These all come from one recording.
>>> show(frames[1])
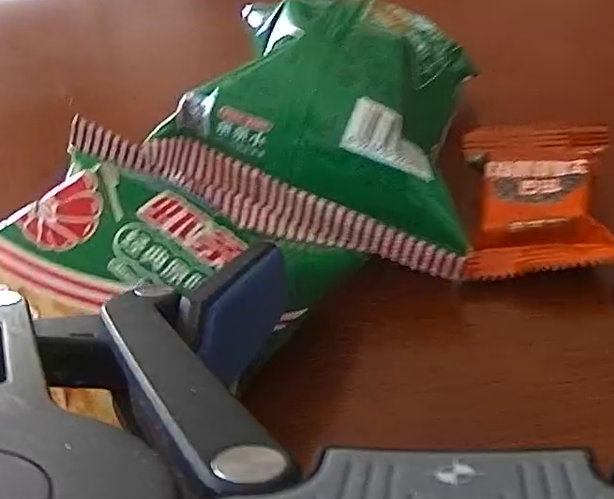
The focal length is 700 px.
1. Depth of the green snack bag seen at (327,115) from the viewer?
About 9.6 inches.
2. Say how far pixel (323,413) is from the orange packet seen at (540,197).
About 4.6 inches.
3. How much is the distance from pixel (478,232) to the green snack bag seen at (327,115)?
About 3.1 inches.
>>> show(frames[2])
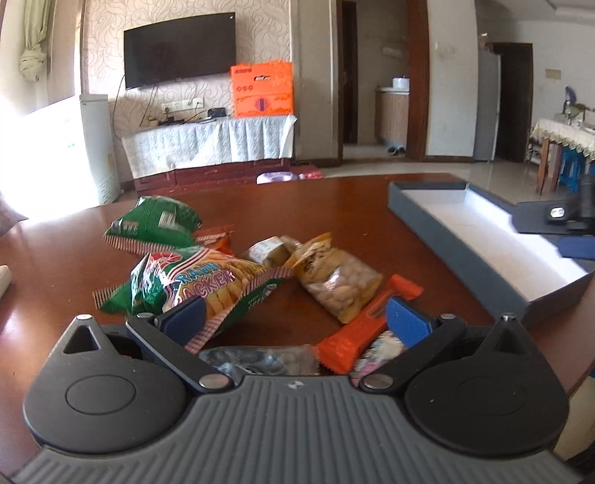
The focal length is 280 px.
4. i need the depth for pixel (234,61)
About 77.2 inches.
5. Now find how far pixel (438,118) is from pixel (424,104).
About 9.7 inches.
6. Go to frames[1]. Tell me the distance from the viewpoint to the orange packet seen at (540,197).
About 10.1 inches.
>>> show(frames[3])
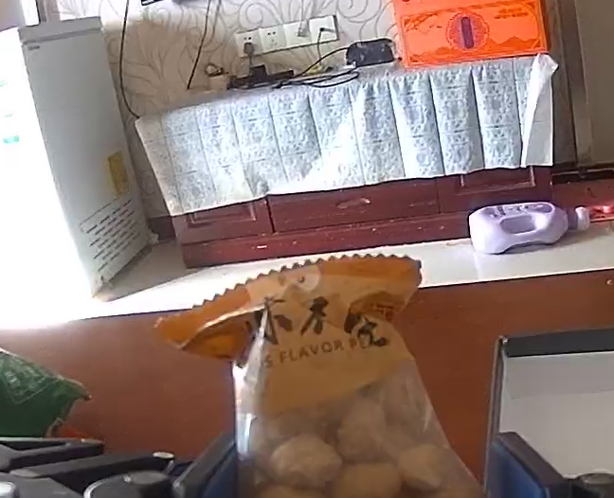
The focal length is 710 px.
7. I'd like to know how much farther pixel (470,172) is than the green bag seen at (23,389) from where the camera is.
About 62.4 inches.
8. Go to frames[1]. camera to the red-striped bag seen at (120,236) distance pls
About 8.0 inches.
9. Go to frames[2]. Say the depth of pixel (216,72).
About 77.7 inches.
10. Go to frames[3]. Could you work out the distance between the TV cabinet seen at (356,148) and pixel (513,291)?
About 62.7 inches.
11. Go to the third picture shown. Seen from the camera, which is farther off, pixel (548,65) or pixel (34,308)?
Pixel (34,308).
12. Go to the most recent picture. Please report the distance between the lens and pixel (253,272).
About 88.3 inches.
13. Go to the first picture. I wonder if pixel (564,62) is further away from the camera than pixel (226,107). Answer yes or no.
Yes.
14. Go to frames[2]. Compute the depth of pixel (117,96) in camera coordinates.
About 74.4 inches.
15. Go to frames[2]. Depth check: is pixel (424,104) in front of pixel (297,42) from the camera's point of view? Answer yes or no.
No.
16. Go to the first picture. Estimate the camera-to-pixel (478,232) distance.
About 10.7 inches.
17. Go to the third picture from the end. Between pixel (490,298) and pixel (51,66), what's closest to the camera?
Pixel (490,298).
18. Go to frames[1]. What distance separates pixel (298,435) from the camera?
About 8.8 inches.
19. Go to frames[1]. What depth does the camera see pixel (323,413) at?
About 9.0 inches.
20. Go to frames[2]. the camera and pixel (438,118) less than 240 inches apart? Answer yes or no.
Yes.
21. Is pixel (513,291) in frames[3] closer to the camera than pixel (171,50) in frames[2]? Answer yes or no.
Yes.
